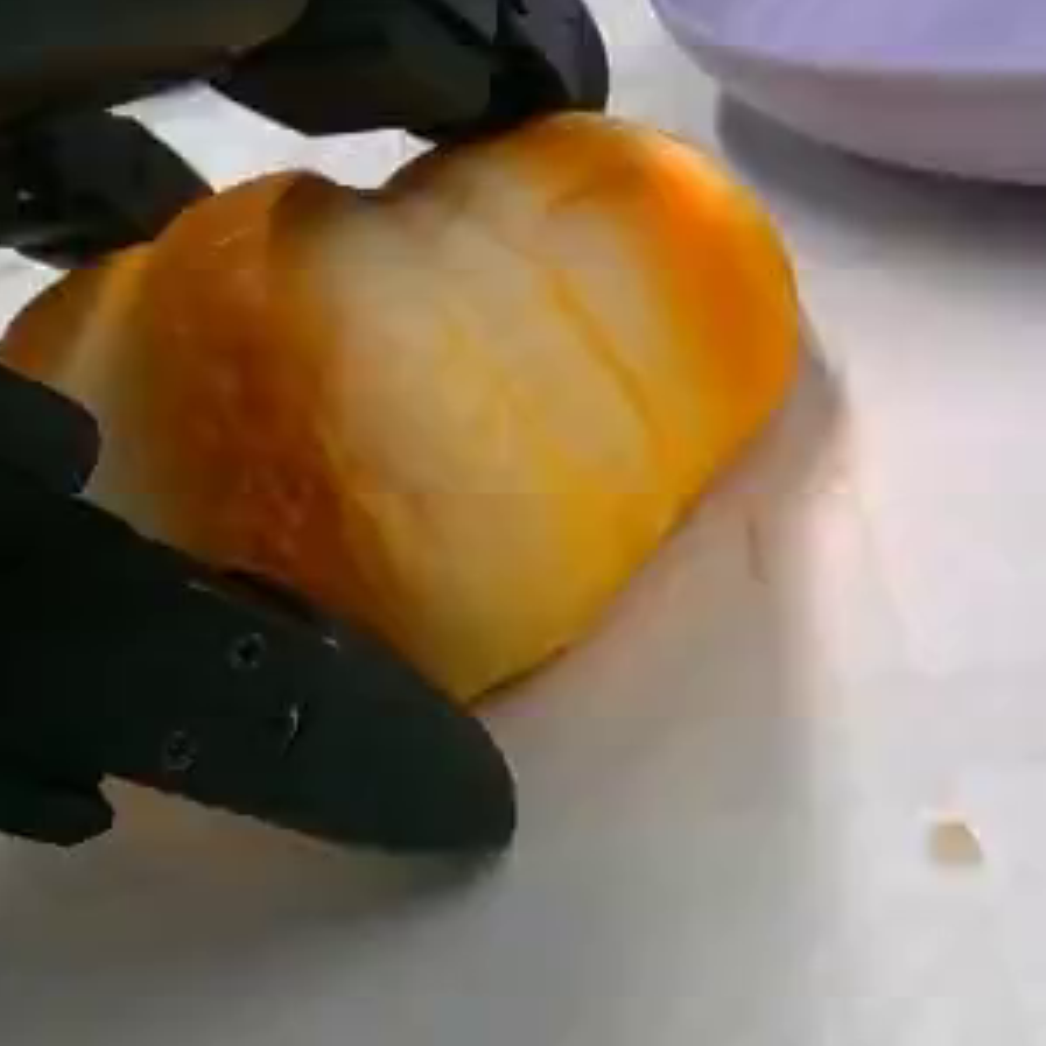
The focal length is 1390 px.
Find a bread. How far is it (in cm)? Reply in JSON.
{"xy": [442, 397], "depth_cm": 12.4}
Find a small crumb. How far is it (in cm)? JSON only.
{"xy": [956, 844], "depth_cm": 10.7}
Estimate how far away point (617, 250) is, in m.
0.135
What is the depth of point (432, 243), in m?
0.130
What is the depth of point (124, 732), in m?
0.097
